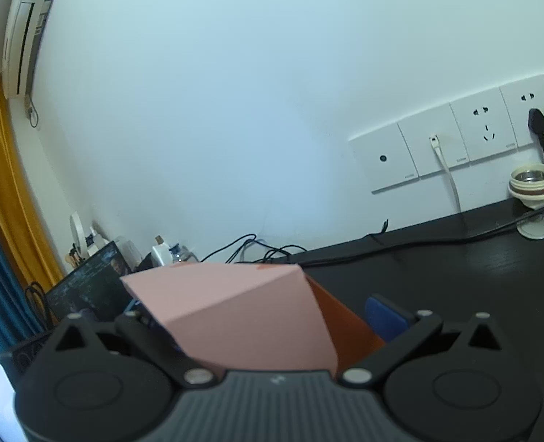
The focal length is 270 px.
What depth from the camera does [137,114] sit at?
0.596 meters

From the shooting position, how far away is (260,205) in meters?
0.550

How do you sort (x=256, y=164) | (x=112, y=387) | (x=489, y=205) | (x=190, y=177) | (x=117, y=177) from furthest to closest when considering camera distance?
(x=117, y=177) → (x=190, y=177) → (x=256, y=164) → (x=489, y=205) → (x=112, y=387)

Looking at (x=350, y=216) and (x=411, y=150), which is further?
(x=350, y=216)

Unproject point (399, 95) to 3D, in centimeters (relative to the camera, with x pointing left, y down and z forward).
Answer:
(-17.9, -18.1, 32.2)

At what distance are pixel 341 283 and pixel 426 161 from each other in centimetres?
22.1

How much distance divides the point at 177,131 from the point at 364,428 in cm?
62.2

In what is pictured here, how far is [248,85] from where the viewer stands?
1.409 feet

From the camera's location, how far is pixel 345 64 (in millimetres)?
337

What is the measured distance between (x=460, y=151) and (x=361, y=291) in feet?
0.809

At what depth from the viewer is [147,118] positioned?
58.6 centimetres

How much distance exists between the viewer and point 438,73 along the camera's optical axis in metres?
0.276

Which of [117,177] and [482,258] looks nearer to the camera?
[482,258]

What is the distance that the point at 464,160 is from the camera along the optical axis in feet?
1.009

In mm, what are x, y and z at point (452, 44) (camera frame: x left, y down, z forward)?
(-240, -242, 242)

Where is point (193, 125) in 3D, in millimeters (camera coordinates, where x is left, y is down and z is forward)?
(168, -205, 532)

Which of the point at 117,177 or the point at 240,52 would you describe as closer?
the point at 240,52

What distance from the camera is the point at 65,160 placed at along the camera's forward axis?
39.23 inches

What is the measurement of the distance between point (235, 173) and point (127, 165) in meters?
0.410

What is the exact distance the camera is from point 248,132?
0.480 metres

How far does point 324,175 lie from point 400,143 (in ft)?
0.468

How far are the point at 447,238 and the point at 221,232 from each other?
49.8cm

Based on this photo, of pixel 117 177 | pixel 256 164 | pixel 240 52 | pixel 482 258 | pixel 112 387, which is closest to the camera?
pixel 112 387
